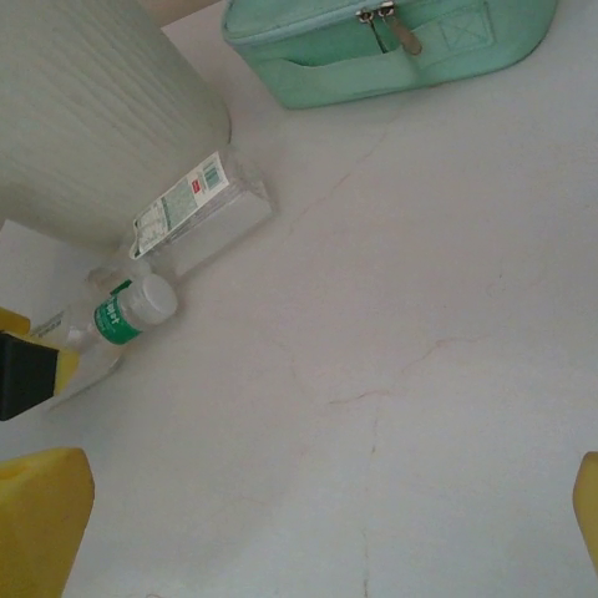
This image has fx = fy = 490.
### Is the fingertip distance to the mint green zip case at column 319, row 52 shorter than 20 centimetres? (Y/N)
N

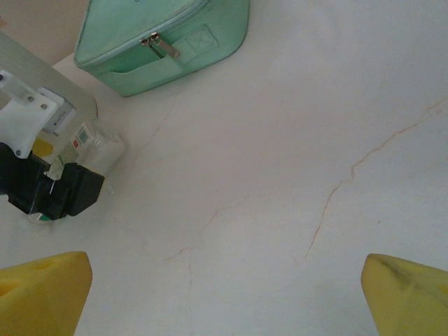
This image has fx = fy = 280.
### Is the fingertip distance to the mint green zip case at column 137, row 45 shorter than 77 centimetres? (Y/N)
Y

